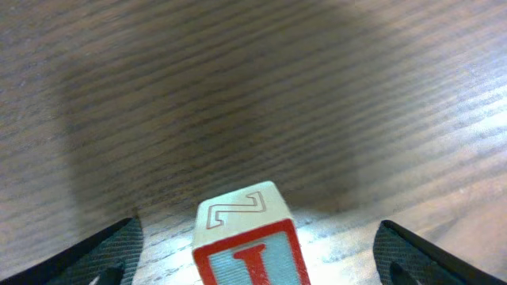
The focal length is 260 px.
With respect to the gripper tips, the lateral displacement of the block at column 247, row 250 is 0.1 cm left.
